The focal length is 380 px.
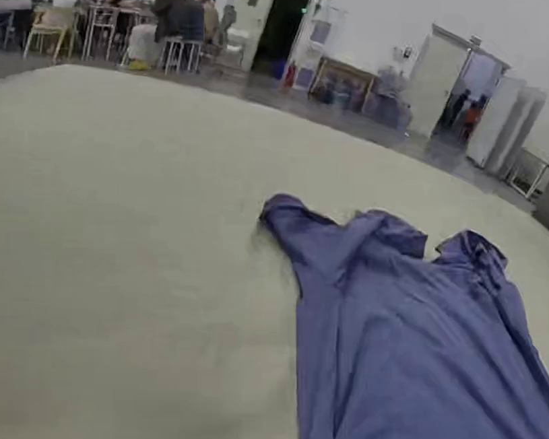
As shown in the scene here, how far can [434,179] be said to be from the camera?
1.19 metres

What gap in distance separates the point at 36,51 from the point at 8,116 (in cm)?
529.3

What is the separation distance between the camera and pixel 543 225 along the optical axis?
1.30 meters

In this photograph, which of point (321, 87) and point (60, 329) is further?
point (321, 87)

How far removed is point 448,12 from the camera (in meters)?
6.17

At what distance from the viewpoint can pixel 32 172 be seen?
487 mm

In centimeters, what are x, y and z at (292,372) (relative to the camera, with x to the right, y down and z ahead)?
(1.3, 12.6, 29.7)

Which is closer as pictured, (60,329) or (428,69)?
(60,329)

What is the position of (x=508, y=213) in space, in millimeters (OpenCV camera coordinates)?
(823, -57, 1204)

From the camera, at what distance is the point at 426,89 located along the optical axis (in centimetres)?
687.4

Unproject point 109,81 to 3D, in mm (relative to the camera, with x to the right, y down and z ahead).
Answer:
(-535, -471, 1156)

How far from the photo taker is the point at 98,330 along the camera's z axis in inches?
11.04

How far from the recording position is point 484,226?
90.6 cm

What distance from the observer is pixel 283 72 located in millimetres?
7283

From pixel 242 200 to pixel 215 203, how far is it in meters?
0.05

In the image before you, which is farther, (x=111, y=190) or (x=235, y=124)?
(x=235, y=124)

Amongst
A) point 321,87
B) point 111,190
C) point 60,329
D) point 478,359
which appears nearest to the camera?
point 60,329

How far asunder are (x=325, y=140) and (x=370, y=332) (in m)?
0.85

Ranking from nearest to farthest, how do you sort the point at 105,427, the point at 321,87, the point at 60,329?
the point at 105,427 < the point at 60,329 < the point at 321,87

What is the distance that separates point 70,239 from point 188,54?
5394 mm

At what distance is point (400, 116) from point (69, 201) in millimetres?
6626

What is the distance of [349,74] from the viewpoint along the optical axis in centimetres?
641.8

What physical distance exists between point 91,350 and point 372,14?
24.588 ft
